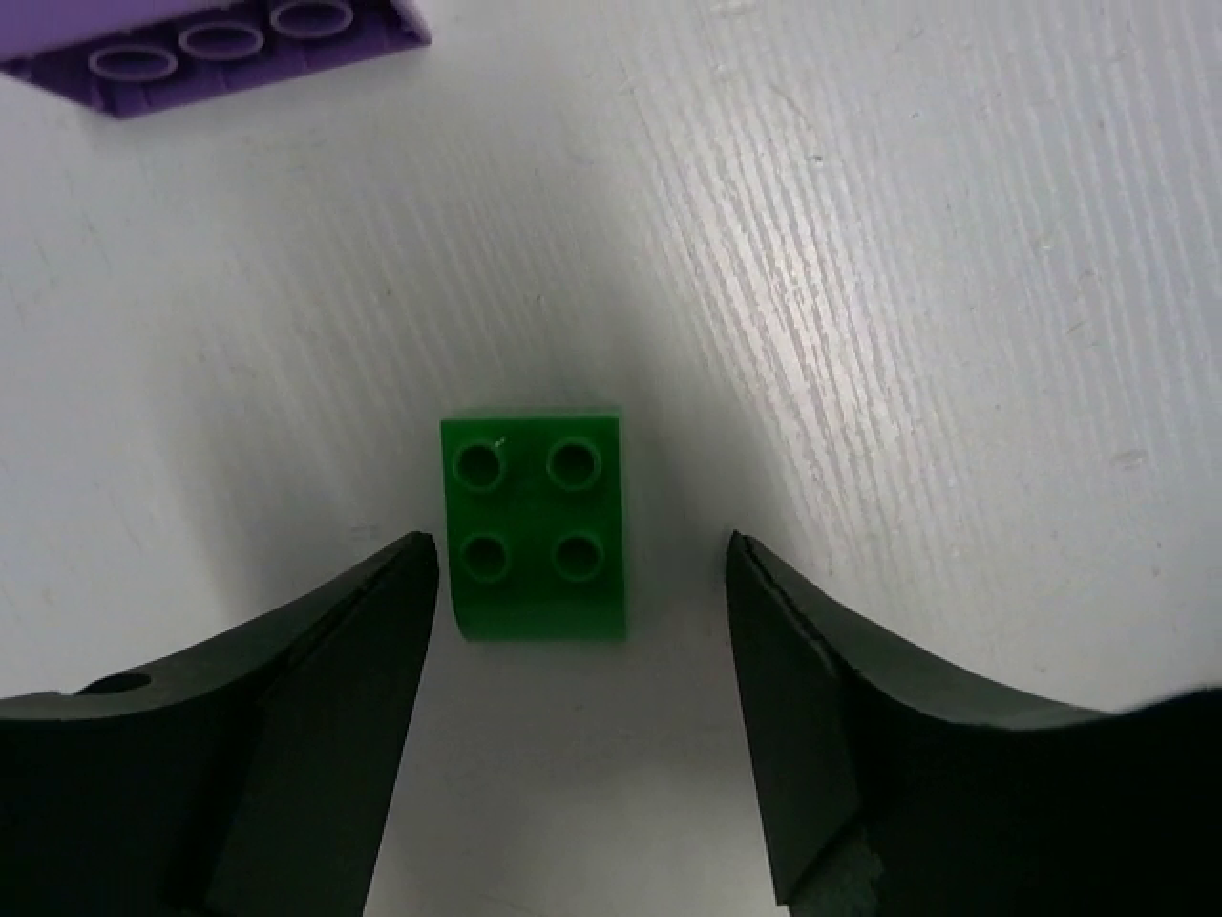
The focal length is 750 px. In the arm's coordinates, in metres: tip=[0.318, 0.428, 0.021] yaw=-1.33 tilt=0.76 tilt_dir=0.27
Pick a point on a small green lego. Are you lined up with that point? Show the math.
Small green lego: pixel (535, 526)
Where the gripper would land if lowered vertically: (579, 553)
Error right in the picture ~ -0.006 m
Error up in the picture ~ 0.009 m
Picture right, in the arm's axes = (cos(yaw), sin(yaw)) = (cos(-1.33), sin(-1.33)) = (0.238, -0.971)
Picture up, in the arm's axes = (-sin(yaw), cos(yaw)) = (0.971, 0.238)
Move = error right * picture right + error up * picture up = -0.006 * (0.238, -0.971) + 0.009 * (0.971, 0.238) = (0.007, 0.008) m
New position = tip + move = (0.318, 0.428) + (0.007, 0.008) = (0.325, 0.436) m
Length of the move = sqrt(0.007**2 + 0.008**2) = 0.011 m
Lined up (within 0.02 m)? 0.011 < 0.02, so yes
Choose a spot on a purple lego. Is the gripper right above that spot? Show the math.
Purple lego: pixel (210, 48)
Where the gripper would land if lowered vertically: (579, 553)
Error right in the picture ~ -0.061 m
Error up in the picture ~ 0.089 m
Picture right, in the arm's axes = (cos(yaw), sin(yaw)) = (cos(-1.33), sin(-1.33)) = (0.238, -0.971)
Picture up, in the arm's axes = (-sin(yaw), cos(yaw)) = (0.971, 0.238)
Move = error right * picture right + error up * picture up = -0.061 * (0.238, -0.971) + 0.089 * (0.971, 0.238) = (0.072, 0.080) m
New position = tip + move = (0.318, 0.428) + (0.072, 0.080) = (0.390, 0.508) m
Length of the move = sqrt(0.072**2 + 0.080**2) = 0.108 m
Lined up (within 0.02 m)? 0.108 >= 0.02, so no
